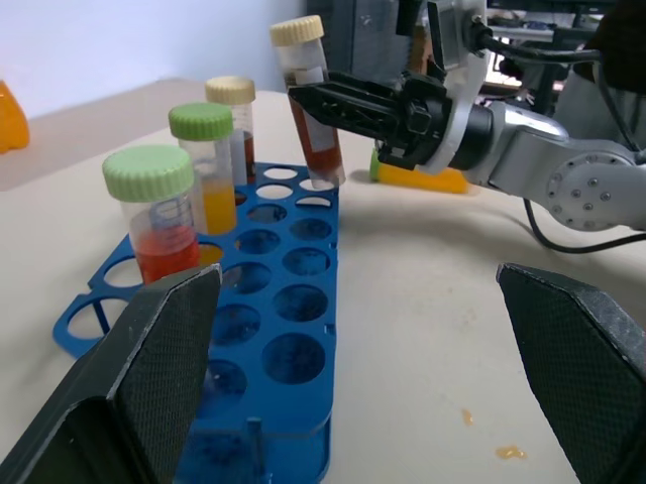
| depth order the surface at [318, 250] vs the surface at [134, 156] - farther | the surface at [318, 250] |
| closer to viewer the surface at [572, 286] vs the surface at [439, 381] | the surface at [572, 286] |
| camera range to the surface at [622, 399] | 2.4in |
| larger camera distance the surface at [137, 357] or the surface at [375, 453] | the surface at [375, 453] |
